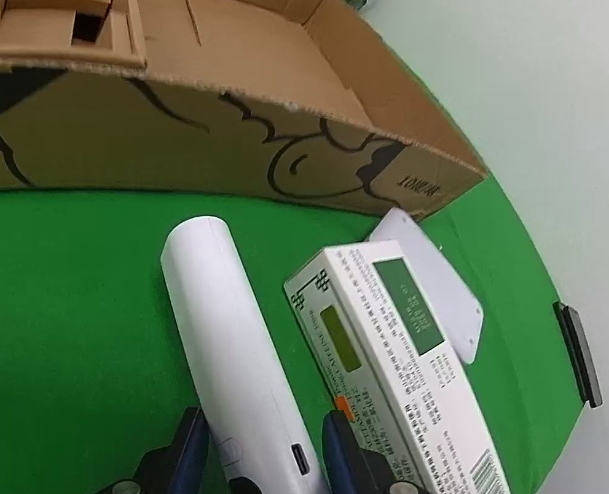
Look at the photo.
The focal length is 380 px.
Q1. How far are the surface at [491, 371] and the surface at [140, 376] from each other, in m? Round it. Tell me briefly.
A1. Roughly 0.26 metres.

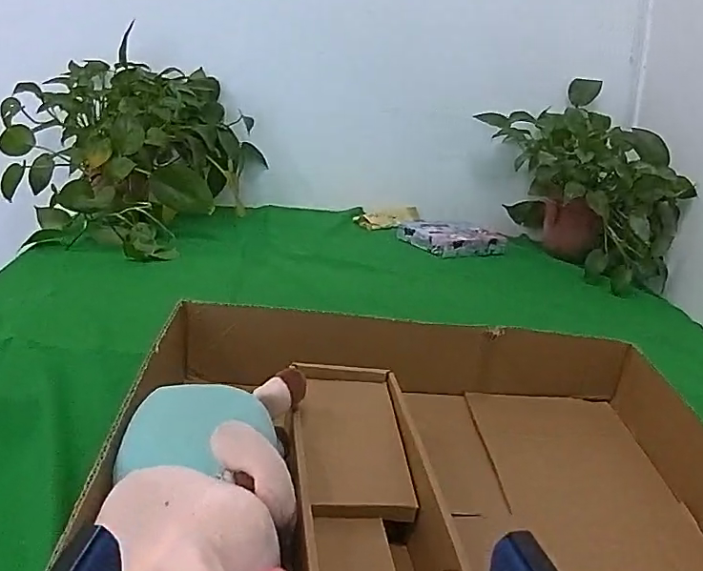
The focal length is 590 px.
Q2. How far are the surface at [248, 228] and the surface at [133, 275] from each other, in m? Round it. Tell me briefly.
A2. Roughly 0.33 metres.

